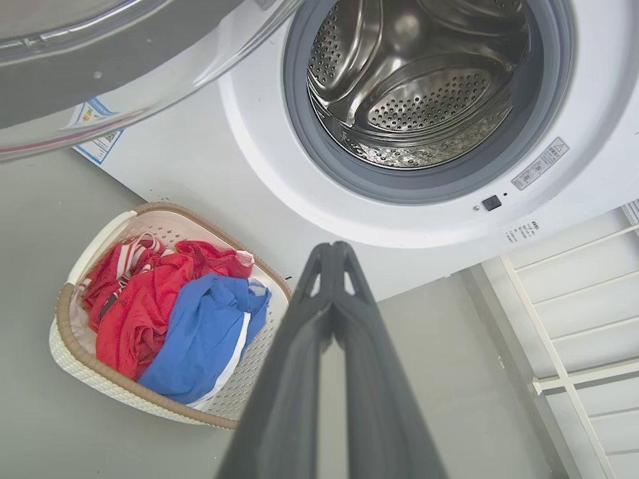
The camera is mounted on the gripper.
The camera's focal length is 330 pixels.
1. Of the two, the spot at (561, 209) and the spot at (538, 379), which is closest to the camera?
spot at (561, 209)
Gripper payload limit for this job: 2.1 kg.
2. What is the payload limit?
2.1 kg.
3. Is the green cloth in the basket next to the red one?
No green cloth; it's blue.
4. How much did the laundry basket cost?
Can't tell from the photo.
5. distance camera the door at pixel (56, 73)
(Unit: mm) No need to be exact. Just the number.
246
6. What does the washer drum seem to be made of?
It seems to be made of shiny metal, likely stainless steel.
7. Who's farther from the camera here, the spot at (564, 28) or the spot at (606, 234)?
spot at (606, 234)
